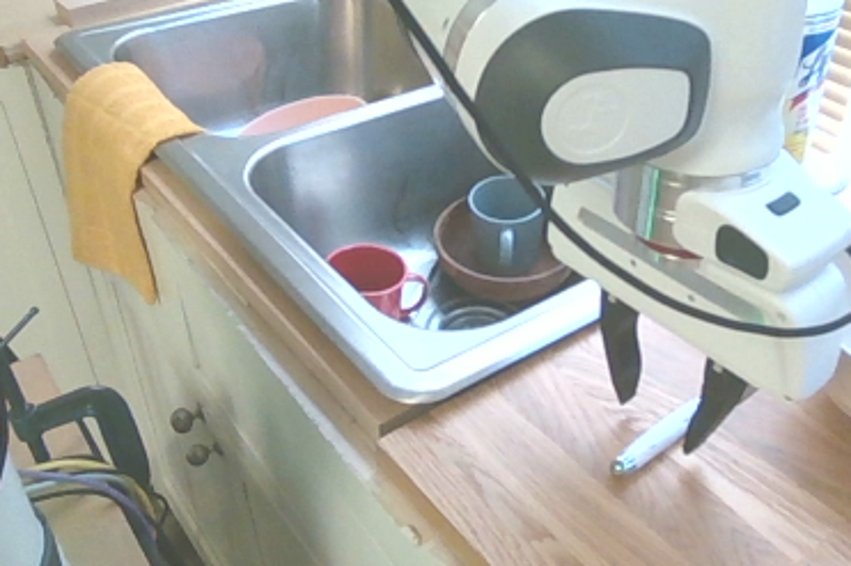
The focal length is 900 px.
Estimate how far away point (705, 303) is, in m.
0.506
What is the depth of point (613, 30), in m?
0.380
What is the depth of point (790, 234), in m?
0.445
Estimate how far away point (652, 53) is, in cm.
38.4
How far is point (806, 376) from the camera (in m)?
0.468
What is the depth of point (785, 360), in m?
0.471
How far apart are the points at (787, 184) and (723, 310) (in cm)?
7.7
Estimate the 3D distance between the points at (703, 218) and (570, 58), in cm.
12.7
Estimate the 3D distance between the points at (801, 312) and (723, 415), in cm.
12.4
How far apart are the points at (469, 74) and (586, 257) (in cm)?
20.9
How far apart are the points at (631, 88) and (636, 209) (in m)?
0.107
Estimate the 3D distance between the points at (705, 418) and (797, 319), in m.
0.128
